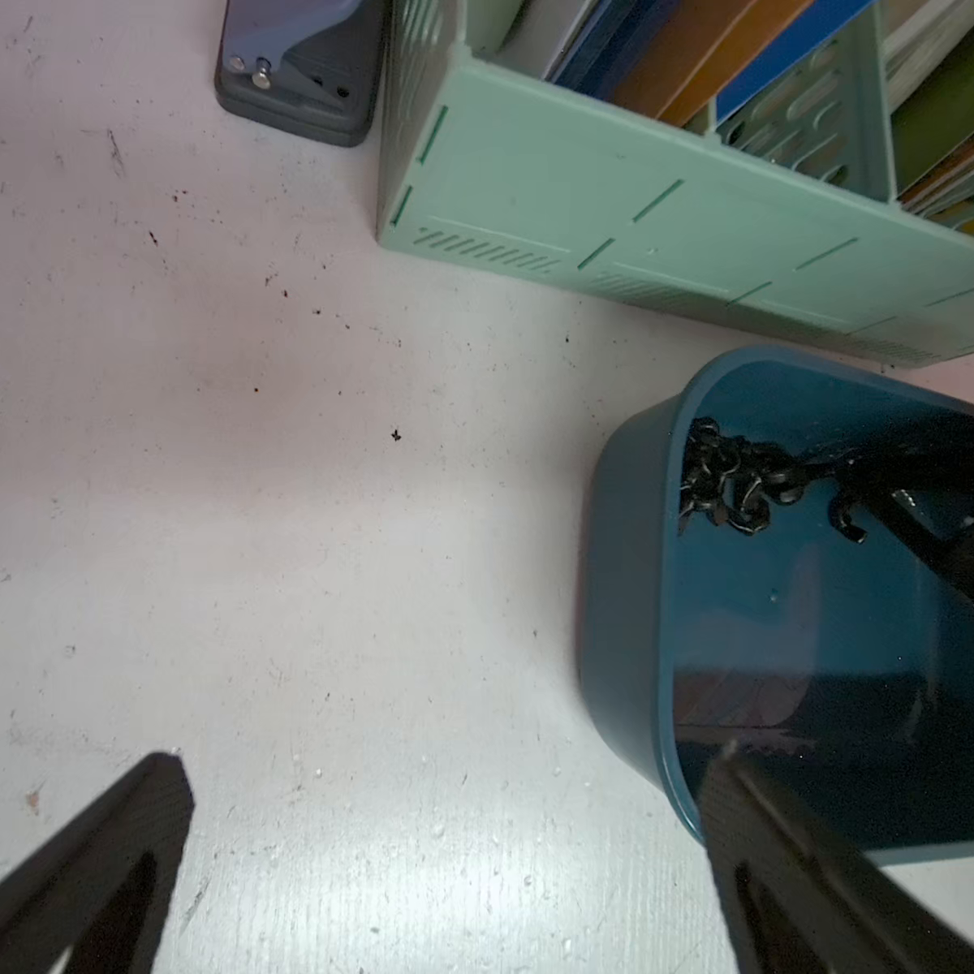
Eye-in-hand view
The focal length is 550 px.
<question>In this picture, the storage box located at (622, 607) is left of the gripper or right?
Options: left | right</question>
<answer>right</answer>
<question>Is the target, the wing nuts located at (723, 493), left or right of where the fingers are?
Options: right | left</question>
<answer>right</answer>
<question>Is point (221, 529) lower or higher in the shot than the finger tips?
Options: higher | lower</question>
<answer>higher</answer>
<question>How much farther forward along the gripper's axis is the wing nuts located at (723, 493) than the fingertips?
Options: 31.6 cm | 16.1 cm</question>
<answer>16.1 cm</answer>
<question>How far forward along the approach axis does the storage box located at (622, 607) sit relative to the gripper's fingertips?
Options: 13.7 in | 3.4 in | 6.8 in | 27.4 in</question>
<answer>3.4 in</answer>
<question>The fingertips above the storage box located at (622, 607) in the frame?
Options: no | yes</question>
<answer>no</answer>
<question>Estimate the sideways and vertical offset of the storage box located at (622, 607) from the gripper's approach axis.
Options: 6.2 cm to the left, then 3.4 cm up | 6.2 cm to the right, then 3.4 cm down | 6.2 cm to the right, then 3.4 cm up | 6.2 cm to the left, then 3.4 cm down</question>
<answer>6.2 cm to the right, then 3.4 cm down</answer>
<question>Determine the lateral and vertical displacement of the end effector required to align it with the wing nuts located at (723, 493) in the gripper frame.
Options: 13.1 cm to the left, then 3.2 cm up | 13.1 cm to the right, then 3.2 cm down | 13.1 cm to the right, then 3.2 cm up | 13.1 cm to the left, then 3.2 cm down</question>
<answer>13.1 cm to the right, then 3.2 cm down</answer>
